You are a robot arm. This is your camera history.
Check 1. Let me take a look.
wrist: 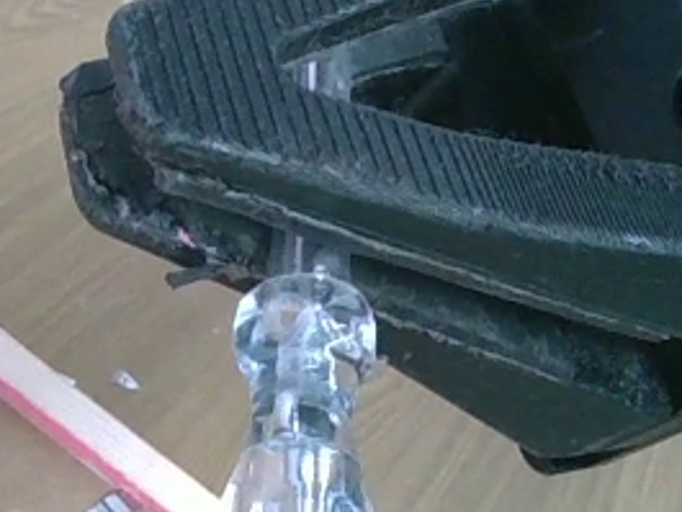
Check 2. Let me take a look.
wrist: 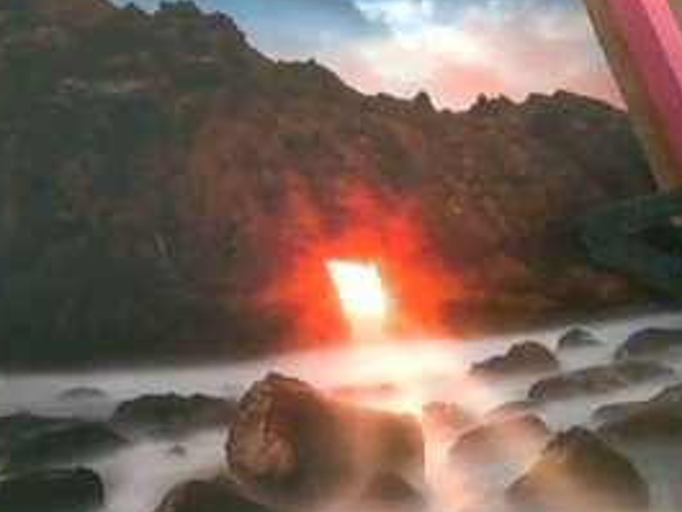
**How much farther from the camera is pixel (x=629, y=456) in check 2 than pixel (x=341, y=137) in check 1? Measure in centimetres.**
32.3

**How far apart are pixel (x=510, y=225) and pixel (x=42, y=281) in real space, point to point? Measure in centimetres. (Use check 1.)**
26.8

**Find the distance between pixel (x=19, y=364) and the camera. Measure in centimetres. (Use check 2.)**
30.9

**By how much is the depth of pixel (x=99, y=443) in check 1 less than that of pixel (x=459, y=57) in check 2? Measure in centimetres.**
18.6

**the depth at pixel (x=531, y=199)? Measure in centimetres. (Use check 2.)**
45.4

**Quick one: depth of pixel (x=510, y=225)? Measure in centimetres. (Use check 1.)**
9.5

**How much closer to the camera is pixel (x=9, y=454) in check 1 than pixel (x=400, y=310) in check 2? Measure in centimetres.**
10.9

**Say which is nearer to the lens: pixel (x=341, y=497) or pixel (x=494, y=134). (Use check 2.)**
pixel (x=341, y=497)

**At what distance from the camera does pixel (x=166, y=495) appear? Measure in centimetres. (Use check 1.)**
28.7

